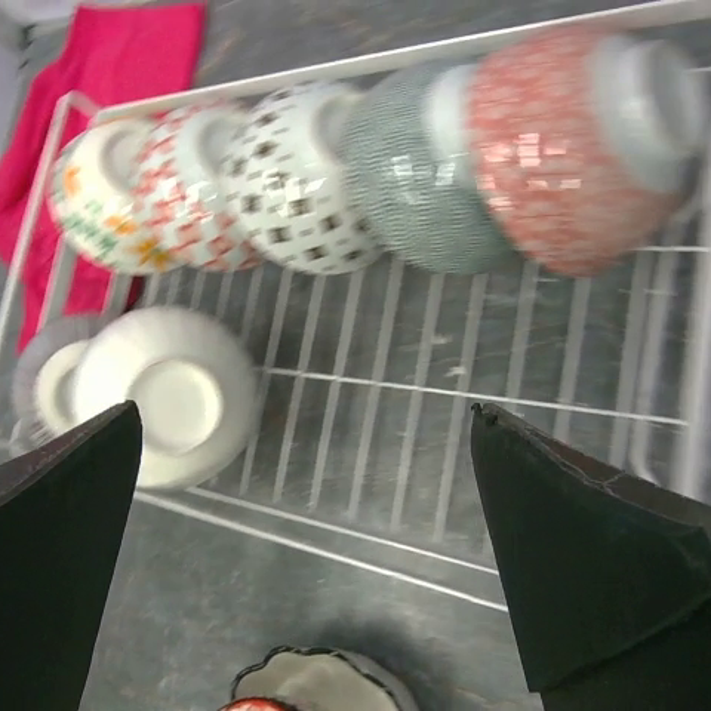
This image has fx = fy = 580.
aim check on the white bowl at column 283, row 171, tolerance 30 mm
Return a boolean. false
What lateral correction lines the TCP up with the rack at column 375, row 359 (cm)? My estimate is 4.7 cm to the right.
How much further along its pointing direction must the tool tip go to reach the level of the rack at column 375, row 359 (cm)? It's 16.9 cm.
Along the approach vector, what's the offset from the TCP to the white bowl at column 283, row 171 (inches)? It's 7.2 in.
